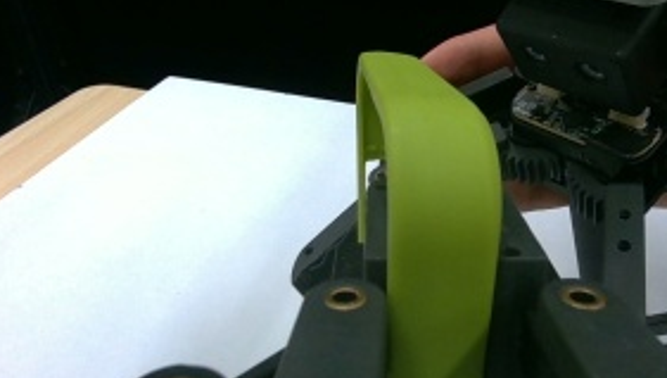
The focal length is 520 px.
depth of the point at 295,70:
1168mm
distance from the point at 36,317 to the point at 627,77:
309mm
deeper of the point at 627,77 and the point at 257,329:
the point at 257,329
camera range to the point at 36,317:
298mm
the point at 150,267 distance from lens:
328mm
